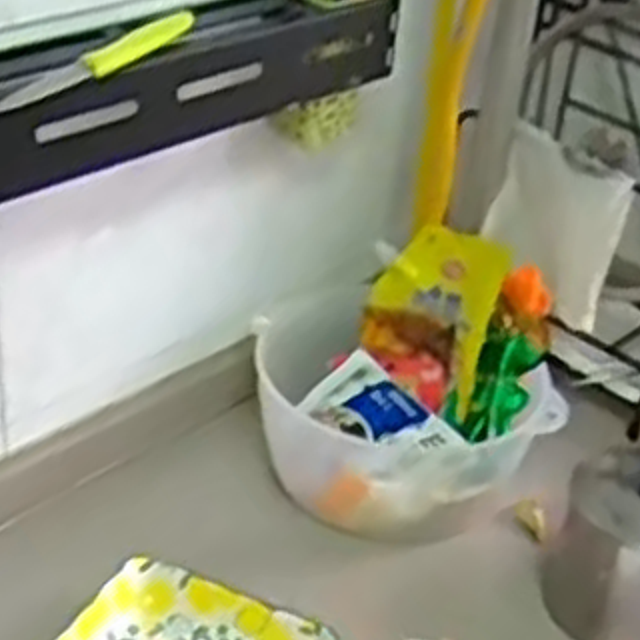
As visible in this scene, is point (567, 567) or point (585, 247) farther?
point (585, 247)

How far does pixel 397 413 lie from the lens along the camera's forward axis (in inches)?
41.10

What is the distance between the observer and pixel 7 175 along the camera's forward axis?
0.80 m

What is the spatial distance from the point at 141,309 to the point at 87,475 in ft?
0.46

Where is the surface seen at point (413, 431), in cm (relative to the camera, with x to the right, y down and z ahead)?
(7.7, 9.2, 103.3)

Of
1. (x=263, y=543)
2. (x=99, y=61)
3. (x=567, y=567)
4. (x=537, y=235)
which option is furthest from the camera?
(x=537, y=235)

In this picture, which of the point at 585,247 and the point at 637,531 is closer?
the point at 637,531

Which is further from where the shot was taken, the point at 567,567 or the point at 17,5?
the point at 567,567

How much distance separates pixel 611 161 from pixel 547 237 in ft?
0.28

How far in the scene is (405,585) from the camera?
99.4 cm

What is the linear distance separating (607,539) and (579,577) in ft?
0.17

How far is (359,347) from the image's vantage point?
113.3 centimetres

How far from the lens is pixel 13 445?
983 mm

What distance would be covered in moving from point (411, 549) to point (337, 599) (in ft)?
0.24

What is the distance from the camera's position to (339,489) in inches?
38.42

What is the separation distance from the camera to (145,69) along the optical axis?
2.767 feet

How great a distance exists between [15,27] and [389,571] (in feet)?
1.59

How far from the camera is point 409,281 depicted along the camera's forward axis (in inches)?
43.61

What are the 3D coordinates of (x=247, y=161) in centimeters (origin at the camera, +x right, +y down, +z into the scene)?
(-5.6, -12.3, 101.5)

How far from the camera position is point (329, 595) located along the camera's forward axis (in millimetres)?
1005

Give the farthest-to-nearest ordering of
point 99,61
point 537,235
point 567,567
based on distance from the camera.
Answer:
1. point 537,235
2. point 567,567
3. point 99,61

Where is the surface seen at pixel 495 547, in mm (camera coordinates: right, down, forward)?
(149, 193, 1056)

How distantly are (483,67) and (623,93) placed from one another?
21.4cm
